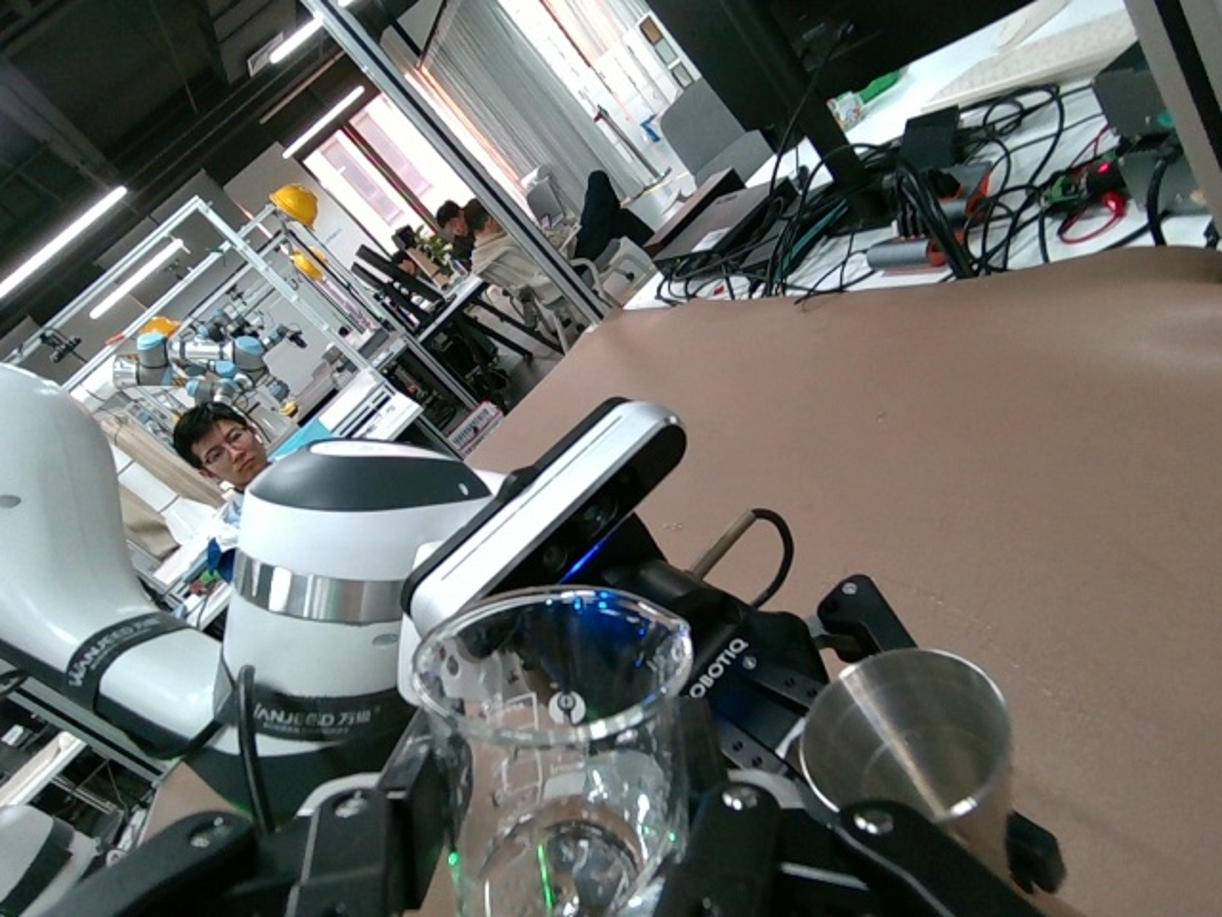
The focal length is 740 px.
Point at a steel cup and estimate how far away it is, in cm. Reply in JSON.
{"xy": [905, 736], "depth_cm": 19.3}
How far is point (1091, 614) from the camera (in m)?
0.377
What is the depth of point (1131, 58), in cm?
53.3
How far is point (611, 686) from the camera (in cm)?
15.7
